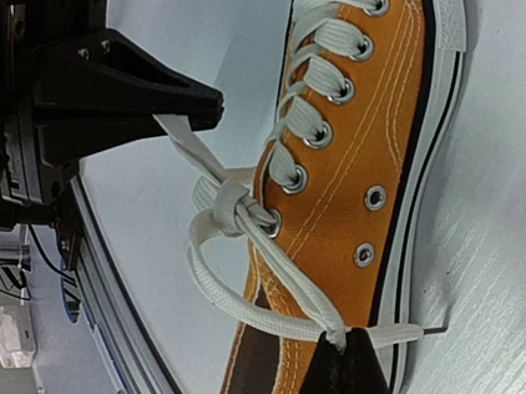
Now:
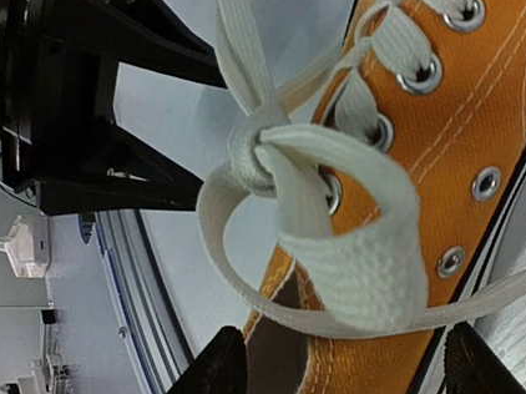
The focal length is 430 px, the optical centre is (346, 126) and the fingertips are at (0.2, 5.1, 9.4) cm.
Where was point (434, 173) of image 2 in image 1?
[338, 195]
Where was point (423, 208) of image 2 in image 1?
[333, 220]
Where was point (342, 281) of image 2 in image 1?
[295, 276]
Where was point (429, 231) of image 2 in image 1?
[339, 235]
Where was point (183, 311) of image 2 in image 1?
[175, 365]
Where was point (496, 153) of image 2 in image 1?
[377, 177]
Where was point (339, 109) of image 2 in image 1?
[271, 167]
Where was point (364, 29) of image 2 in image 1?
[281, 112]
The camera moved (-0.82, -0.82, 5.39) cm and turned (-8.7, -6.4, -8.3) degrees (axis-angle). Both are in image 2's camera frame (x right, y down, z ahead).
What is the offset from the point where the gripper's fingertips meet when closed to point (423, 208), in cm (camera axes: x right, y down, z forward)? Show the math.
Match in image 1: (333, 220)
Lens distortion: small
Without the rotation = (333, 220) rotated by (8.7, 6.4, 8.3) degrees = (372, 154)
Parallax in y = 154 − 208 = -54 px
Pixels from centre = 154 − 126 = 28 px
Depth = (focal length × move down − pixels from centre × move ahead) / parallax = (430 × (-0.82) − 28 × 5.39) / (-54) = (-352.6 − 150.92) / (-54) = -503.52 / (-54) = 9.3 cm
Right of the camera = (x − centre x) × depth / focal length = (423 − 346) × 9.3 / 430 = 1.7 cm
Down from the camera = (y − centre y) × depth / focal length = (208 − 126) × 9.3 / 430 = 1.8 cm
Offset = (right, down, depth) − fingertips = (1.7, 1.8, 9.3) − (0.2, 5.1, 9.4) = (1.5, -3.3, -0.1) cm
Between the fingers? no
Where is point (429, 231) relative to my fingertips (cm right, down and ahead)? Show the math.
Match in image 1: (339, 235)
Lens distortion: small
Without the rotation = (339, 235) rotated by (8.7, 6.4, 8.3) degrees = (376, 169)
Parallax in y = 169 − 231 = -62 px
Pixels from centre = 169 − 126 = 43 px
Depth = (focal length × move down − pixels from centre × move ahead) / parallax = (430 × (-0.82) − 43 × 5.39) / (-62) = (-352.6 − 231.77) / (-62) = -584.37 / (-62) = 9.4 cm
Right of the camera = (x − centre x) × depth / focal length = (429 − 346) × 9.4 / 430 = 1.8 cm
Down from the camera = (y − centre y) × depth / focal length = (231 − 126) × 9.4 / 430 = 2.3 cm
Offset = (right, down, depth) − fingertips = (1.8, 2.3, 9.4) − (0.2, 5.1, 9.4) = (1.6, -2.8, 0.0) cm
Between the fingers? no
